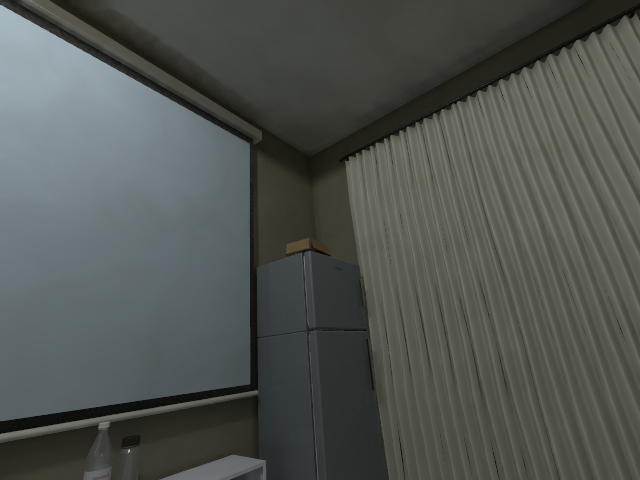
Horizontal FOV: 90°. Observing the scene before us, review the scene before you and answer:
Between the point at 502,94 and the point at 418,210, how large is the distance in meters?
0.858

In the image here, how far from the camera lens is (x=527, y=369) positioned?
1582 millimetres

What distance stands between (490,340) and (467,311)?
0.595ft

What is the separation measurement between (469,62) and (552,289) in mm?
1570

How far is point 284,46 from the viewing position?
6.416 feet

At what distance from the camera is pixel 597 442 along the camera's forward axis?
140.4 cm

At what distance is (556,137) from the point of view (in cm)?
175.6

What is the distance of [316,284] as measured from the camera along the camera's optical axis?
1.806m

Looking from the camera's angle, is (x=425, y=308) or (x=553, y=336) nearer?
(x=553, y=336)

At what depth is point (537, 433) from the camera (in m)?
1.510

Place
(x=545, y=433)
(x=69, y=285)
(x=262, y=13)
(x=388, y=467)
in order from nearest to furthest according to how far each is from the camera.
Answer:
(x=69, y=285) < (x=545, y=433) < (x=262, y=13) < (x=388, y=467)

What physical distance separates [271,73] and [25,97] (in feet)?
4.311

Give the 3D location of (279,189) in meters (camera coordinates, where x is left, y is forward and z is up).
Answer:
(0.326, 2.569, 0.406)

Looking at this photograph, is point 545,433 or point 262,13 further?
point 262,13

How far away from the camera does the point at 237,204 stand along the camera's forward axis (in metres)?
2.092

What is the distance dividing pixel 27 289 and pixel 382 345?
1806 mm

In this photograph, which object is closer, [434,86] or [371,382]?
[371,382]

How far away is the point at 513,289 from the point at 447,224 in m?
0.521

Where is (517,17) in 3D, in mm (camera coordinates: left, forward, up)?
(-1173, 1896, 1322)

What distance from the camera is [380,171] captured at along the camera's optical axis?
7.842 ft

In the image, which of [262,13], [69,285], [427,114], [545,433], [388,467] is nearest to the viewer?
[69,285]

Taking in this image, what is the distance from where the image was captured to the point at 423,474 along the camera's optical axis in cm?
178.1

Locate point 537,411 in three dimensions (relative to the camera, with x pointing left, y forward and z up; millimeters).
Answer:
(-1033, 1516, -815)
